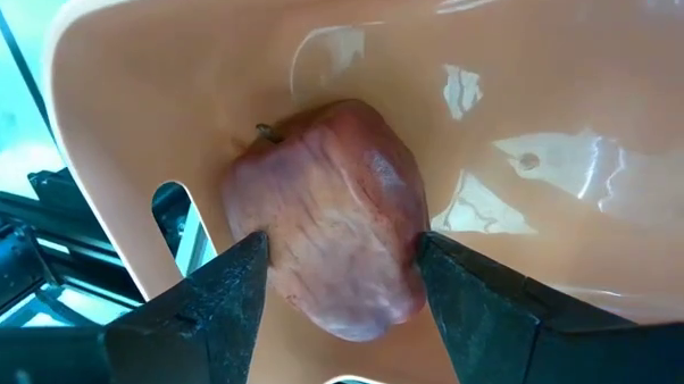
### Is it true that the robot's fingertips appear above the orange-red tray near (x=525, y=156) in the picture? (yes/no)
no

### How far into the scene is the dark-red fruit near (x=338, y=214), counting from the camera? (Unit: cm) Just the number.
10.4

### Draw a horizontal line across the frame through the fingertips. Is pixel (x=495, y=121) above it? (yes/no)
yes

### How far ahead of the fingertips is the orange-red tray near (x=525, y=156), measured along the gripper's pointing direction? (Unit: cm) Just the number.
2.0

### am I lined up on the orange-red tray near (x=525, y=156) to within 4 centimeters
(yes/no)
no

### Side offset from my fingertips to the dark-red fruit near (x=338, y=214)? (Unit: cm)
left by 0.5

